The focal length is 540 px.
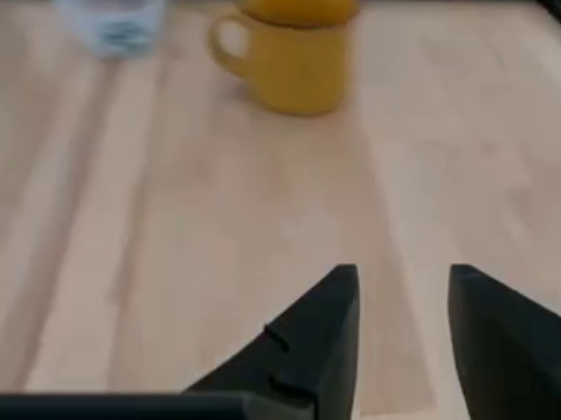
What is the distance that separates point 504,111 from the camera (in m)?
0.516

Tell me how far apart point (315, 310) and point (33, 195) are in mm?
402

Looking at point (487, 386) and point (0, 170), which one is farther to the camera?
point (0, 170)

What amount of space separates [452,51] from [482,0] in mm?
163

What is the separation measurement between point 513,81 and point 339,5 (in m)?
0.218

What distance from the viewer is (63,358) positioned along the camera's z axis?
337mm

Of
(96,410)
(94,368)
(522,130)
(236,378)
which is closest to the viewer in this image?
(96,410)

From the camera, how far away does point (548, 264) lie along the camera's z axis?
379 millimetres

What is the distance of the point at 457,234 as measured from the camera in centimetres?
40.1

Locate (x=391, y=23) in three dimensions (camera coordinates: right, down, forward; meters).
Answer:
(0.139, -0.232, 0.643)

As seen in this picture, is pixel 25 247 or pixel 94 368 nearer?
pixel 94 368

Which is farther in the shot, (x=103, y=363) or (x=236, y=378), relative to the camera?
(x=103, y=363)

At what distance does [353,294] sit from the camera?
9.1cm

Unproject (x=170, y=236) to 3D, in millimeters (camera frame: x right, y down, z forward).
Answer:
(-78, 19, 403)

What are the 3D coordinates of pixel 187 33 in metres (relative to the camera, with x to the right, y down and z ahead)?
(-0.103, -0.200, 0.616)

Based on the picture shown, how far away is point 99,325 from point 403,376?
0.192 m

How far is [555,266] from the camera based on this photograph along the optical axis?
37.8 centimetres

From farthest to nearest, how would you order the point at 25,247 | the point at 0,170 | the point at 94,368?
the point at 0,170 > the point at 25,247 > the point at 94,368

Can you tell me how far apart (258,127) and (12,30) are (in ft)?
1.056

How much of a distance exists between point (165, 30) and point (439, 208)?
384 millimetres

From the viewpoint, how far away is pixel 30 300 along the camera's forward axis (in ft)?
1.203

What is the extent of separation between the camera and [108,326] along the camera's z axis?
35.1 cm

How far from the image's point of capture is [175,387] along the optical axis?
1.056 ft
